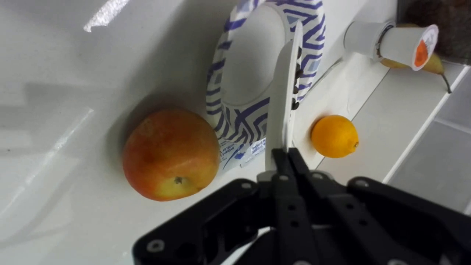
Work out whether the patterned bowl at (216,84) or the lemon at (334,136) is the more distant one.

The lemon, it's more distant.

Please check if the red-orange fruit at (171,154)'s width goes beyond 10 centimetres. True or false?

false

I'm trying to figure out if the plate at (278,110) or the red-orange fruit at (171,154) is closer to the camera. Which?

The nearer one is the plate.

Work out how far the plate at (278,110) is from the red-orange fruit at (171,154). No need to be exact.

The distance is about 9 centimetres.

